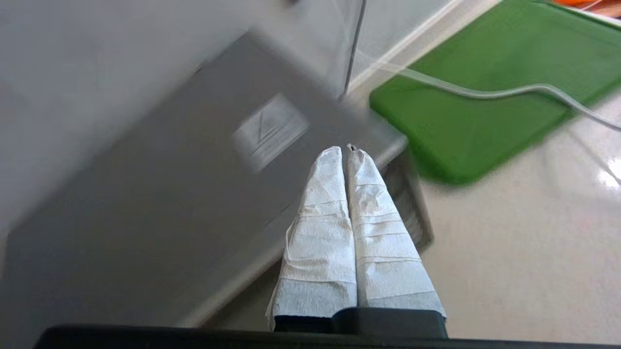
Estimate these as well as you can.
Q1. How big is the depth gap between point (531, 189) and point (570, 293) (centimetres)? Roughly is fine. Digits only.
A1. 7

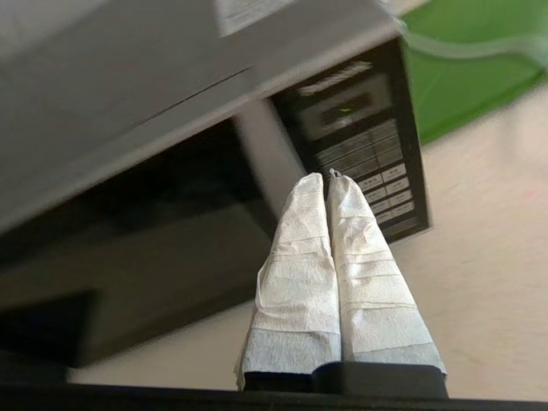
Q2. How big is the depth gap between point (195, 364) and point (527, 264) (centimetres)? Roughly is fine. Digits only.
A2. 6

